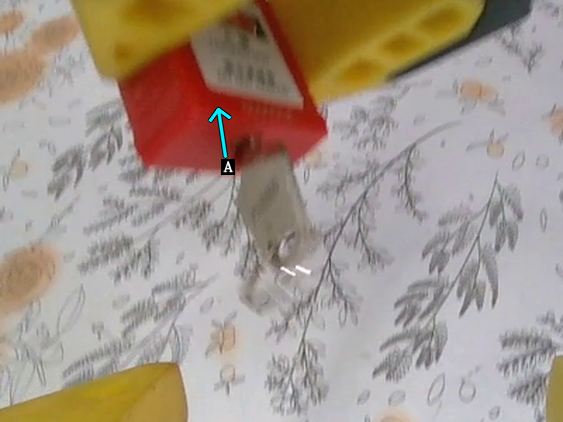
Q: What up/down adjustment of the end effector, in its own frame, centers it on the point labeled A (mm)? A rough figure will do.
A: 41 mm up in the wrist view.
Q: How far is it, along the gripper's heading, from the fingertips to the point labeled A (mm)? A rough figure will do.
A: Still 27 mm.
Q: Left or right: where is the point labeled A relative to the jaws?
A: Should be left.
